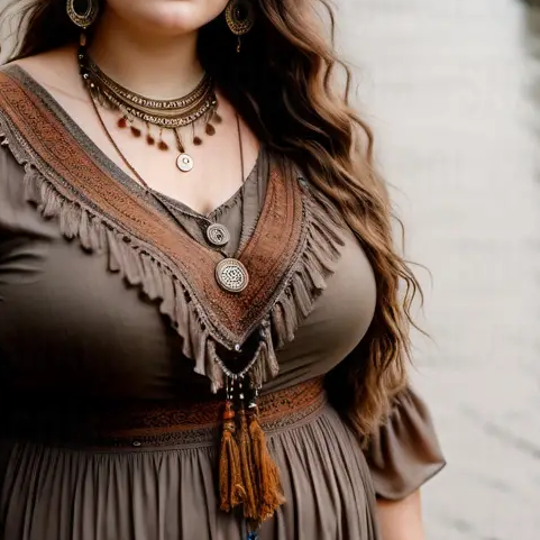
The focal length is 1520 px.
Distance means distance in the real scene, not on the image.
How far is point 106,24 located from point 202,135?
8.2 inches

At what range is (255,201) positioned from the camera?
2130mm

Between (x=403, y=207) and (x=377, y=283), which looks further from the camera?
(x=403, y=207)

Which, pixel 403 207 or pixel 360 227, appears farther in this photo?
pixel 403 207

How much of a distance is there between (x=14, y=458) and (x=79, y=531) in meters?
0.15

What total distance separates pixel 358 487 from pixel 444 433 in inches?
178

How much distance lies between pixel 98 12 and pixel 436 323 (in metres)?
6.39

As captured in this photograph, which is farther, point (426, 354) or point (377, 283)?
point (426, 354)

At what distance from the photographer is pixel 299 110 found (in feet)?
7.32

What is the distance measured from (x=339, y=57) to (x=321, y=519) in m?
0.72

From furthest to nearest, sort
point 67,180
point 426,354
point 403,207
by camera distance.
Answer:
point 403,207
point 426,354
point 67,180

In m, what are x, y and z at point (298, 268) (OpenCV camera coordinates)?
(0.04, 0.00, 2.06)

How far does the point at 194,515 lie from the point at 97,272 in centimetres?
35

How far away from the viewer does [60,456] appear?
6.54 feet

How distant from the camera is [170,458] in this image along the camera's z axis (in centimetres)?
200

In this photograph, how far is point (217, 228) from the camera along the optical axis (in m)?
2.04

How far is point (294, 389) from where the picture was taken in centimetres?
212

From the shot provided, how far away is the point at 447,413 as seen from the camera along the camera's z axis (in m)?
6.92

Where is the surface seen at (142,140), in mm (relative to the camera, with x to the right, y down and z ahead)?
(-175, -177, 2080)

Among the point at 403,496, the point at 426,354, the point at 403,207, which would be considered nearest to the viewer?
the point at 403,496

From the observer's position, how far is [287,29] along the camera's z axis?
222 cm

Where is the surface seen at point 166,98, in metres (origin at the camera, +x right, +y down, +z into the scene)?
(-0.15, -0.24, 2.14)

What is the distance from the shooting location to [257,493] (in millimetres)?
1990
